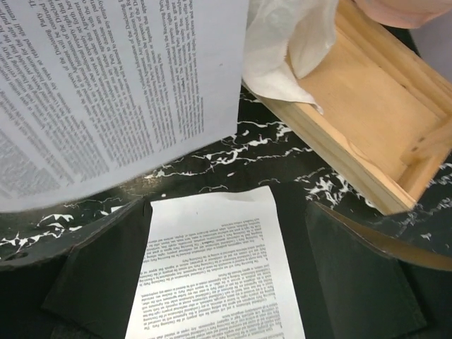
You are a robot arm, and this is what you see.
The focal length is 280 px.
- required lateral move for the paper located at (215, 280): Left.
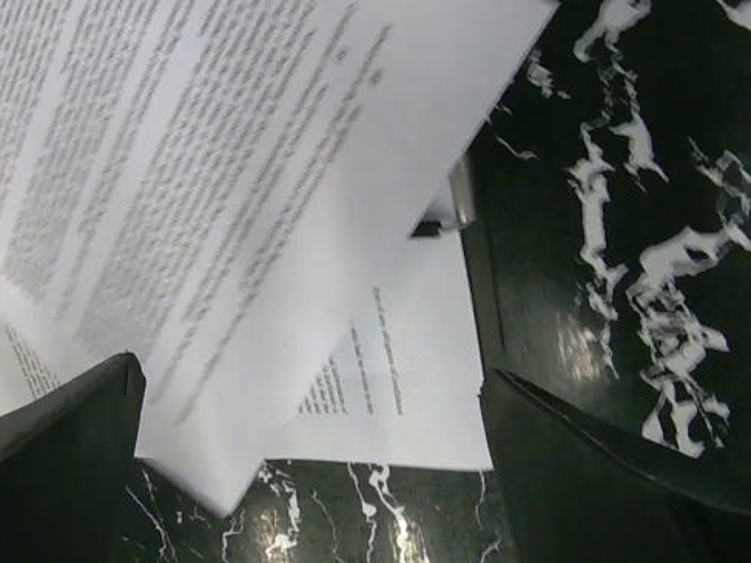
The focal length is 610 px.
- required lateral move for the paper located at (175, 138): Left.
